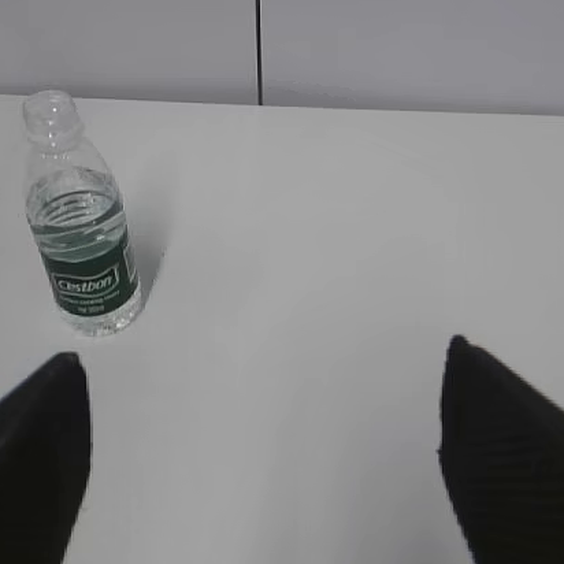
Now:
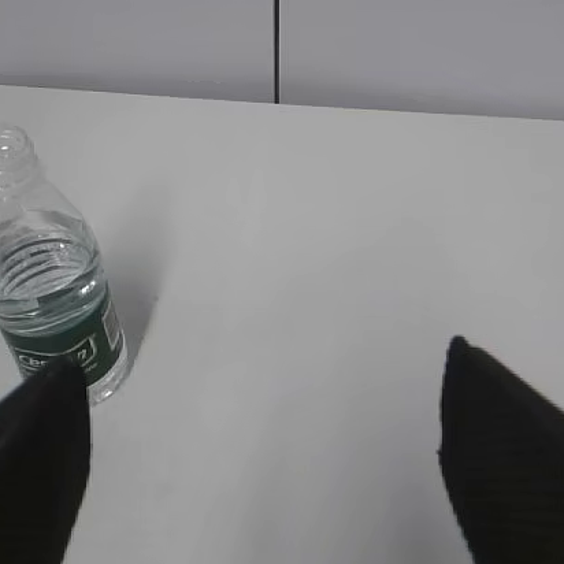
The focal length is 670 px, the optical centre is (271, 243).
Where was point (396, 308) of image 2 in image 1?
[360, 257]
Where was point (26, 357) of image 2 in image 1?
[64, 282]
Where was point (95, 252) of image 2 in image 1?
[118, 197]
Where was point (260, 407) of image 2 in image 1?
[250, 329]
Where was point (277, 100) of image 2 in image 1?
[261, 102]
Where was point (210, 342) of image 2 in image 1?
[208, 285]
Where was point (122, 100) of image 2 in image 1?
[129, 104]
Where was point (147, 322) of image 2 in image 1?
[156, 271]
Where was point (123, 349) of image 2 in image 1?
[138, 286]
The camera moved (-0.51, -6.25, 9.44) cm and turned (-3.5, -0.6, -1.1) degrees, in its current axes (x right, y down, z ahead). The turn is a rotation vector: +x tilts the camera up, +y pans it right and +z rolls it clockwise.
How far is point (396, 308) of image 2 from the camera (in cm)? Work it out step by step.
In image 1: (360, 257)
Lens distortion: small
Corrected for the turn = (360, 257) rotated by (3.5, 0.6, 1.1) degrees = (367, 218)
Parallax in y = 218 − 308 = -90 px
Pixels from centre = 218 − 243 = -25 px
Depth = (focal length × move down − pixels from centre × move ahead) / parallax = (670 × (-6.25) − (-25) × 9.44) / (-90) = (-4187.5 − (-236)) / (-90) = -3951.5 / (-90) = 43.9 cm
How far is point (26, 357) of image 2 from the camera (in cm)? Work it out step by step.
In image 1: (64, 282)
Lens distortion: small
Corrected for the turn = (64, 282) rotated by (3.5, 0.6, 1.1) degrees = (72, 237)
Parallax in y = 237 − 357 = -120 px
Pixels from centre = 237 − 243 = -6 px
Depth = (focal length × move down − pixels from centre × move ahead) / parallax = (670 × (-6.25) − (-6) × 9.44) / (-120) = (-4187.5 − (-56.64)) / (-120) = -4130.86 / (-120) = 34.4 cm
